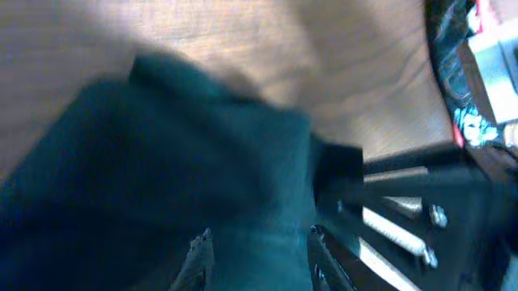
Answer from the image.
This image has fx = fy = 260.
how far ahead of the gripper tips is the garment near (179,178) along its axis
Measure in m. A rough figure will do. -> 0.05 metres or so.
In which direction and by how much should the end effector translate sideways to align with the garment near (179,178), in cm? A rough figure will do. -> 4 centimetres left, approximately.
